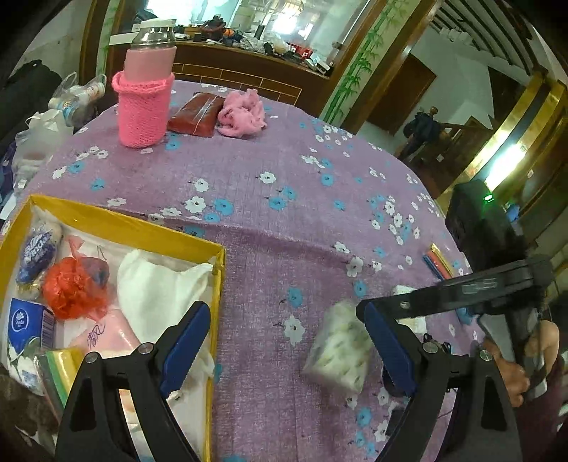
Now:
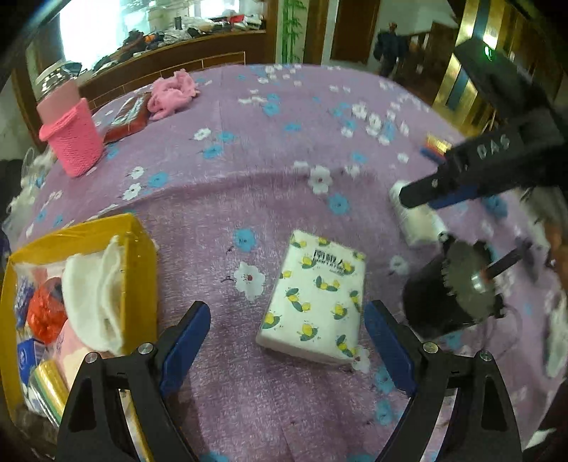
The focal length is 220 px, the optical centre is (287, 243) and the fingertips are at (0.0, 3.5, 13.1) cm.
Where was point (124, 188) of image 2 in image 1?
[185, 195]
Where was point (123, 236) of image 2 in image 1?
[217, 268]
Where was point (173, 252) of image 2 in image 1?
[233, 285]
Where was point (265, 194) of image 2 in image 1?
[315, 265]
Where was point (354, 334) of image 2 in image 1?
[363, 377]
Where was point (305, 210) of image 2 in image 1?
[339, 287]
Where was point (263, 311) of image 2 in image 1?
[300, 354]
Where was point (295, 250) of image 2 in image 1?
[338, 317]
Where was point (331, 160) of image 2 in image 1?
[361, 248]
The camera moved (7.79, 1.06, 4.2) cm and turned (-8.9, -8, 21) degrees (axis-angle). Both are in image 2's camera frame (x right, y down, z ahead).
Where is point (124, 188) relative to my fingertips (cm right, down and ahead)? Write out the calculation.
Match in image 1: (185, 195)
Lens distortion: too large to triangulate
Estimated depth ≈ 18.3 cm
Right of the camera ≈ -17.6 cm
Down from the camera ≈ -5.8 cm
From the fingertips = (right, down, depth) − fingertips = (-17.6, -5.8, 18.3) − (0.0, 3.5, 13.1) = (-17.6, -9.3, 5.2) cm
Between the fingers? no
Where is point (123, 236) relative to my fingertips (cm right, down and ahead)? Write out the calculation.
Match in image 1: (217, 268)
Lens distortion: too large to triangulate
Estimated depth ≈ 11.4 cm
Right of the camera ≈ -10.7 cm
Down from the camera ≈ -0.4 cm
From the fingertips = (right, down, depth) − fingertips = (-10.7, -0.4, 11.4) − (0.0, 3.5, 13.1) = (-10.7, -3.9, -1.7) cm
Between the fingers? no
